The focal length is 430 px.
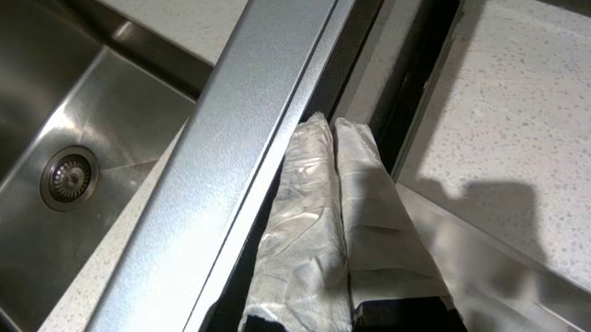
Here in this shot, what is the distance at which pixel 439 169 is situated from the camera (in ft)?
1.186

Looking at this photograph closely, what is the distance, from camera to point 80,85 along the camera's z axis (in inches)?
27.83

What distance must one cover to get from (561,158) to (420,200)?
116 millimetres

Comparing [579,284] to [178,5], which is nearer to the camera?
[579,284]

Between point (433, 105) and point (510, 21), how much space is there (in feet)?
0.323

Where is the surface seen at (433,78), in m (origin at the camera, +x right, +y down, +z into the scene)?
(0.121, -0.077, 0.377)

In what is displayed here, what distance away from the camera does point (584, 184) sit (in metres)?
0.339

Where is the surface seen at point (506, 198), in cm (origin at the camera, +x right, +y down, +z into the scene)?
(16.8, 2.6, 34.6)

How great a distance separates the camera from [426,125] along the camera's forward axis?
0.371 metres

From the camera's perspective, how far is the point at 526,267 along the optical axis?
1.056 feet

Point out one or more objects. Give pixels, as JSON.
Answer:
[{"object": "steel sink", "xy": [30, 146]}]

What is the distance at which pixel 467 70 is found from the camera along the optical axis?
1.220 ft

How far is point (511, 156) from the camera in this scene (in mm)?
353

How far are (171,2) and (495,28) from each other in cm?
33.0

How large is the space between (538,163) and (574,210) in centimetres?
4.4

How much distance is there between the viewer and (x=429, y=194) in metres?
0.359

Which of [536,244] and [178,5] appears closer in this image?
[536,244]
